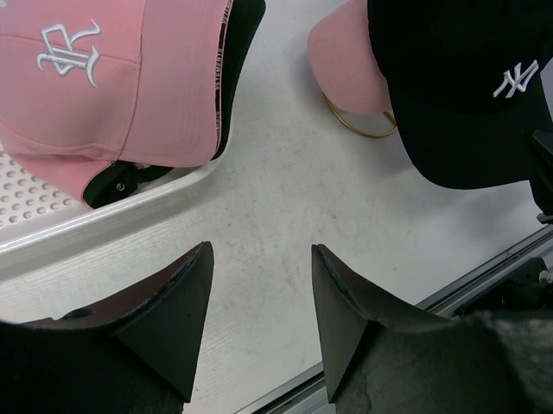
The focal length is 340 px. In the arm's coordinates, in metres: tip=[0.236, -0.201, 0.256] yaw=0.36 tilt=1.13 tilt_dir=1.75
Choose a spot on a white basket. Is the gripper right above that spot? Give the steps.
White basket: pixel (37, 213)
Spot straight below the gripper: (195, 270)
Gap right in the picture ≈ -0.155 m
Gap up in the picture ≈ 0.051 m
Picture right, in the arm's axes = (cos(yaw), sin(yaw)) = (cos(0.36), sin(0.36)) = (0.936, 0.352)
Picture up, in the arm's axes = (-sin(yaw), cos(yaw)) = (-0.352, 0.936)
Move = gap right × picture right + gap up × picture up = -0.155 × (0.936, 0.352) + 0.051 × (-0.352, 0.936) = (-0.163, -0.007) m
Goal = tip + move = (0.236, -0.201) + (-0.163, -0.007) = (0.073, -0.208) m
Distance to move = √((-0.163)² + (-0.007)²) = 0.163 m
Lined up (within 0.02 m)? 0.163 ≥ 0.02, so no
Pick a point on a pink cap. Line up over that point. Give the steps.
Pink cap: pixel (344, 66)
Spot straight below the gripper: (195, 270)
Gap right in the picture ≈ 0.132 m
Gap up in the picture ≈ 0.215 m
Picture right, in the arm's axes = (cos(yaw), sin(yaw)) = (cos(0.36), sin(0.36)) = (0.936, 0.352)
Picture up, in the arm's axes = (-sin(yaw), cos(yaw)) = (-0.352, 0.936)
Move = gap right × picture right + gap up × picture up = 0.132 × (0.936, 0.352) + 0.215 × (-0.352, 0.936) = (0.048, 0.248) m
Goal = tip + move = (0.236, -0.201) + (0.048, 0.248) = (0.284, 0.047) m
Distance to move = √(0.048² + 0.248²) = 0.253 m
Lined up already (within 0.02 m)? 0.253 ≥ 0.02, so no
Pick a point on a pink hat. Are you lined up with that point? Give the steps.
Pink hat: pixel (108, 81)
Spot straight below the gripper: (195, 270)
Gap right in the picture ≈ -0.088 m
Gap up in the picture ≈ 0.132 m
Picture right, in the arm's axes = (cos(yaw), sin(yaw)) = (cos(0.36), sin(0.36)) = (0.936, 0.352)
Picture up, in the arm's axes = (-sin(yaw), cos(yaw)) = (-0.352, 0.936)
Move = gap right × picture right + gap up × picture up = -0.088 × (0.936, 0.352) + 0.132 × (-0.352, 0.936) = (-0.129, 0.093) m
Goal = tip + move = (0.236, -0.201) + (-0.129, 0.093) = (0.107, -0.108) m
Distance to move = √((-0.129)² + 0.093²) = 0.159 m
Lined up (within 0.02 m)? 0.159 ≥ 0.02, so no
